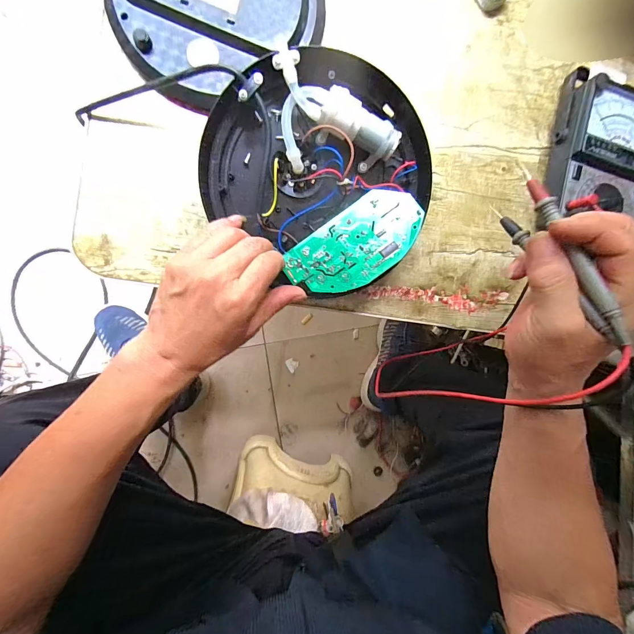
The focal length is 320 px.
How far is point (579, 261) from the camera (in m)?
0.218
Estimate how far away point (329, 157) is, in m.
0.287
